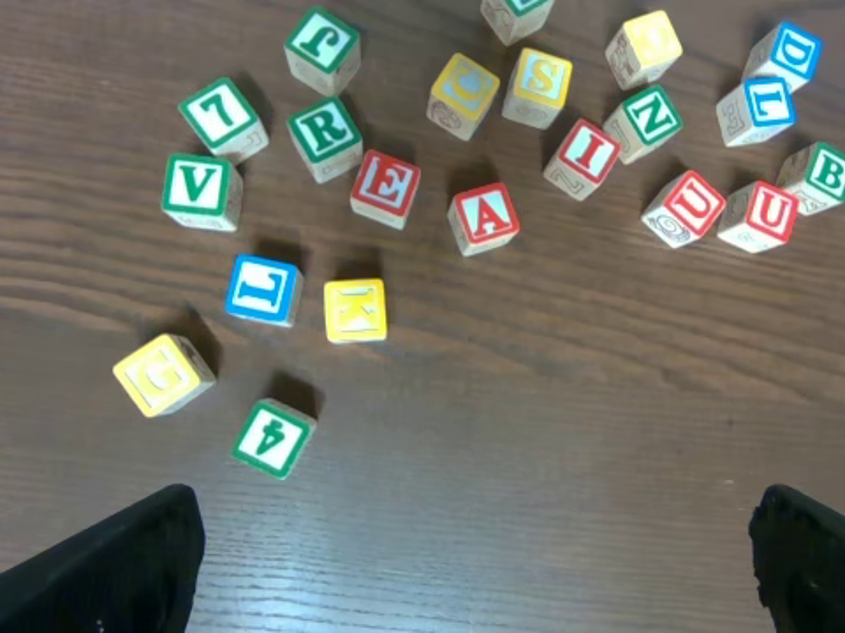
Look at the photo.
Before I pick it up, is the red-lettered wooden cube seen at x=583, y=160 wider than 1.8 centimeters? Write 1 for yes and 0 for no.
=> 1
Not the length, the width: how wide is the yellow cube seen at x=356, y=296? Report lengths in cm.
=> 3.0 centimeters.
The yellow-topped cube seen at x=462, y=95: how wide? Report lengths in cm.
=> 3.1 centimeters.
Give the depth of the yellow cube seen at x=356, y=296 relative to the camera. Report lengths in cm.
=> 29.2 centimeters.
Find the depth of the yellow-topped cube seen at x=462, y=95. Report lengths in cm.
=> 31.3 centimeters.
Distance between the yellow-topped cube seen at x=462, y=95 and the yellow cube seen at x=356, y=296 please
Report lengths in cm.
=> 12.5 centimeters.
